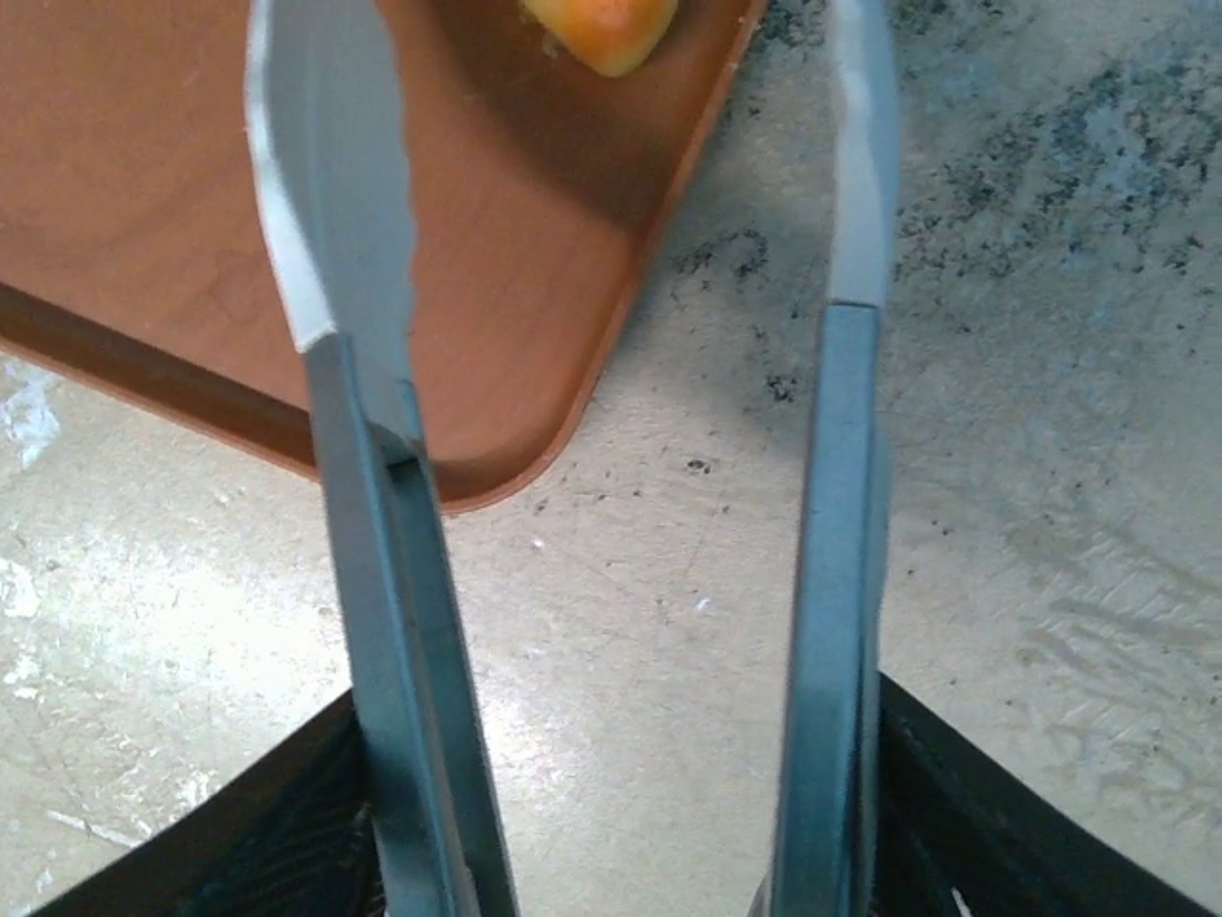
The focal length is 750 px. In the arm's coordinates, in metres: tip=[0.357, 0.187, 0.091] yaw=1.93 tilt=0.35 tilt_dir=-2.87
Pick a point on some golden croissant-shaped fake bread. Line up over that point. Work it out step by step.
Golden croissant-shaped fake bread: pixel (608, 37)
Spot straight below the gripper: (613, 543)
Error right in the image ≈ 0.001 m
Error up in the image ≈ 0.104 m
Image right, in the arm's axes = (cos(yaw), sin(yaw)) = (cos(1.93), sin(1.93)) = (-0.352, 0.936)
Image up, in the arm's axes = (-sin(yaw), cos(yaw)) = (-0.936, -0.352)
Move = error right × image right + error up × image up = 0.001 × (-0.352, 0.936) + 0.104 × (-0.936, -0.352) = (-0.098, -0.036) m
Target = tip + move = (0.357, 0.187) + (-0.098, -0.036) = (0.259, 0.151) m
Distance to move = √((-0.098)² + (-0.036)²) = 0.104 m
Already lined up (within 0.02 m)? 0.104 ≥ 0.02, so no
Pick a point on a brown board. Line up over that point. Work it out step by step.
Brown board: pixel (548, 167)
Spot straight below the gripper: (613, 543)
Error right in the image ≈ -0.012 m
Error up in the image ≈ 0.085 m
Image right, in the arm's axes = (cos(yaw), sin(yaw)) = (cos(1.93), sin(1.93)) = (-0.352, 0.936)
Image up, in the arm's axes = (-sin(yaw), cos(yaw)) = (-0.936, -0.352)
Move = error right × image right + error up × image up = -0.012 × (-0.352, 0.936) + 0.085 × (-0.936, -0.352) = (-0.075, -0.041) m
Target = tip + move = (0.357, 0.187) + (-0.075, -0.041) = (0.282, 0.146) m
Distance to move = √((-0.075)² + (-0.041)²) = 0.085 m
Already lined up (within 0.02 m)? 0.085 ≥ 0.02, so no
